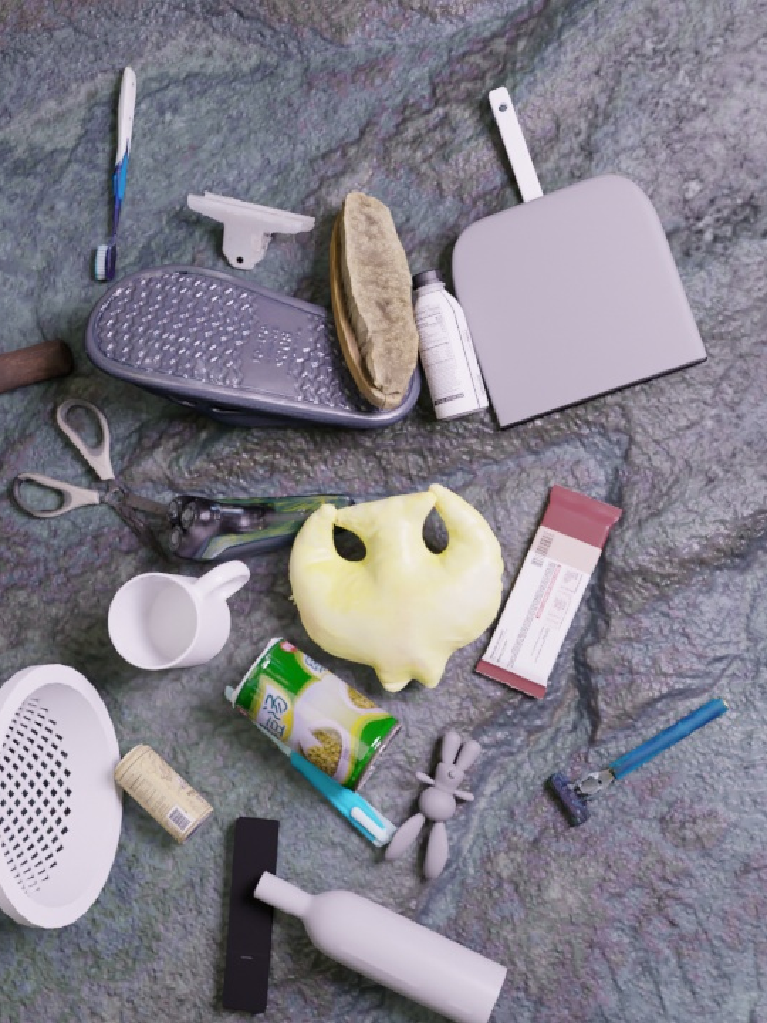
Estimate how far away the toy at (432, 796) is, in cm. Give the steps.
Edges: (480, 746), (423, 877)
True size across the view: about 11.0 cm
Apparent size = sqrt((480 - 423)^2 + (877 - 746)^2) = 143 px
Focal length: about 1300 px
Distance = focal length * true size / apparent size = 1300 * 11.0 / 143 = 100.0 cm
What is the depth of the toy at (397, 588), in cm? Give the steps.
Edges: (290, 586), (503, 586)
True size across the view: about 16.4 cm
Apparent size = 503 - 290 = 213 px
Distance = focal length * true size / apparent size = 1300 * 16.4 / 213 = 100.1 cm
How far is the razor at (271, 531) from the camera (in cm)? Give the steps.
Edges: (169, 503), (354, 501)
True size across the view: about 14.8 cm
Apparent size = sqrt((354 - 169)^2 + (503 - 501)^2) = 185 px
Distance = focal length * true size / apparent size = 1300 * 14.8 / 185 = 104.0 cm
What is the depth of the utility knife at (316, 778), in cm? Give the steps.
Edges: (224, 692), (389, 838)
True size across the view: about 17.5 cm
Apparent size = sqrt((389 - 224)^2 + (838 - 692)^2) = 220 px
Distance = focal length * true size / apparent size = 1300 * 17.5 / 220 = 103.4 cm
